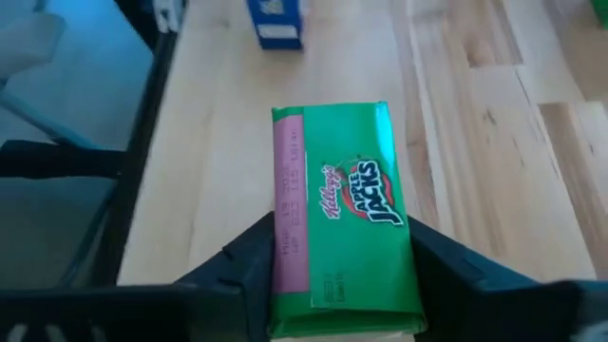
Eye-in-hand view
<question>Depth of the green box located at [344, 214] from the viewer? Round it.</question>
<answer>About 8 centimeters</answer>
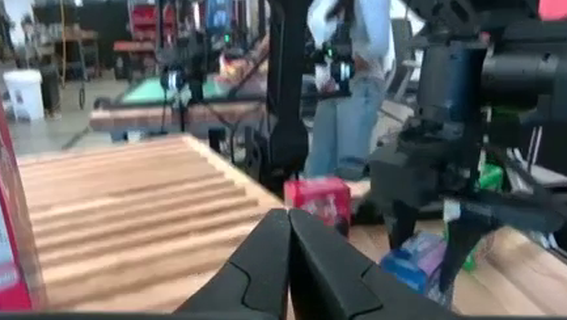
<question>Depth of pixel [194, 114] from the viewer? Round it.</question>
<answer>About 163 centimeters</answer>
